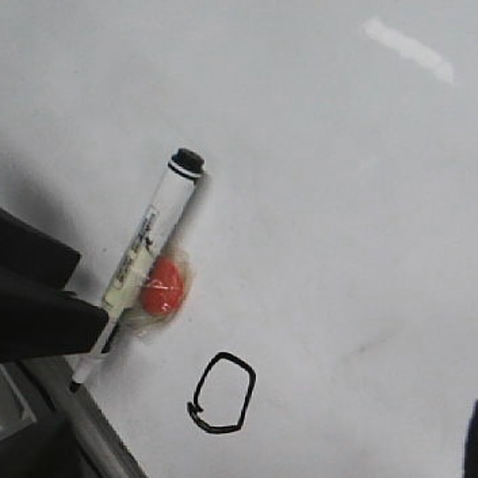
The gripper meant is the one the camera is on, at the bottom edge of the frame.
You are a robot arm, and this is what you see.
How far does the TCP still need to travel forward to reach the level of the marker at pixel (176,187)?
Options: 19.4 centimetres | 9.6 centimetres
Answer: 19.4 centimetres
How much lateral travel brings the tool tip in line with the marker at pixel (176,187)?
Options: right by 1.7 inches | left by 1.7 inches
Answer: left by 1.7 inches
